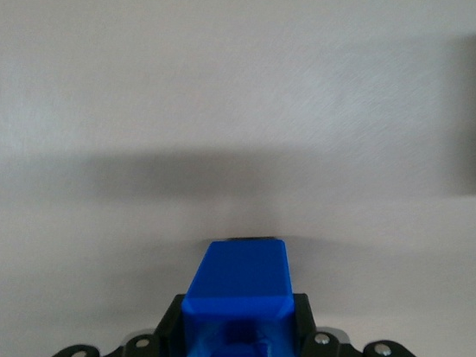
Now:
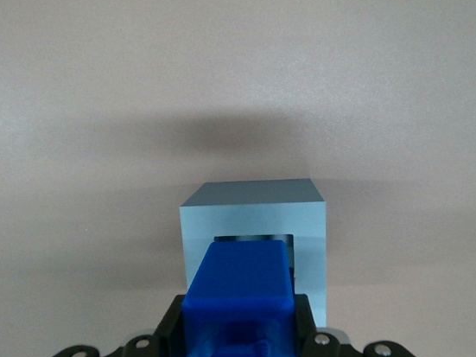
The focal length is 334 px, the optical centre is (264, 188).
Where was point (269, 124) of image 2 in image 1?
out of view
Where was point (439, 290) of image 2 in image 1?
out of view
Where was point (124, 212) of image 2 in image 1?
[369, 82]
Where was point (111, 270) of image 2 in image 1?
[339, 175]
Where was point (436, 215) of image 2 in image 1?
out of view
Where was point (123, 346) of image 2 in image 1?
on the gripper
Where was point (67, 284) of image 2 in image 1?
[271, 199]
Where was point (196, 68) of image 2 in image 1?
out of view
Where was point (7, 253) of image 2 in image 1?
[184, 152]
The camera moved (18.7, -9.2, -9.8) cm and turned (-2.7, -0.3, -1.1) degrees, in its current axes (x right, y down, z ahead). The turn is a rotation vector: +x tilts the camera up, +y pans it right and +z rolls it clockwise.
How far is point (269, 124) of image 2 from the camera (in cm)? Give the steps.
In image 1: out of view, so can't triangulate
Depth ≈ 27.5 cm
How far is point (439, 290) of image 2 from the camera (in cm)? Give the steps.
In image 1: out of view, so can't triangulate
Depth ≈ 29.9 cm
